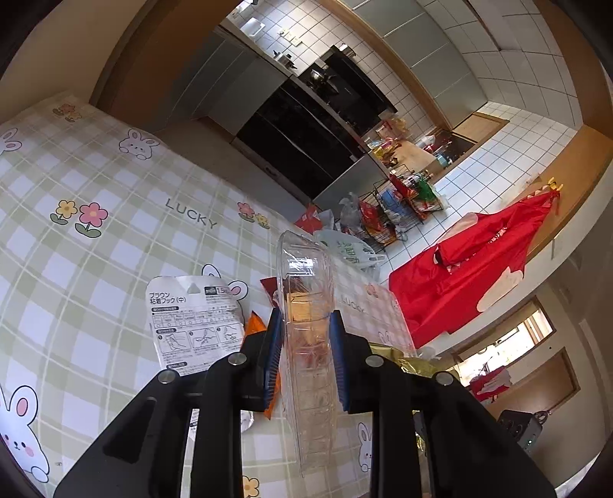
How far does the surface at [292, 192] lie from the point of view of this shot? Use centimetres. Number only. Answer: 209.9
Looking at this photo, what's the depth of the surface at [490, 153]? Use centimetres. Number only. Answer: 128.2
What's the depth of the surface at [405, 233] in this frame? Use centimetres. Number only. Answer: 159.6
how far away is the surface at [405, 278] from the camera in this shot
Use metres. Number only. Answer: 1.128
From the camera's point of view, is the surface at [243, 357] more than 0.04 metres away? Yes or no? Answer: yes
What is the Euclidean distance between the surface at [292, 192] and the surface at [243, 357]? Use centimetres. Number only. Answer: 210.9
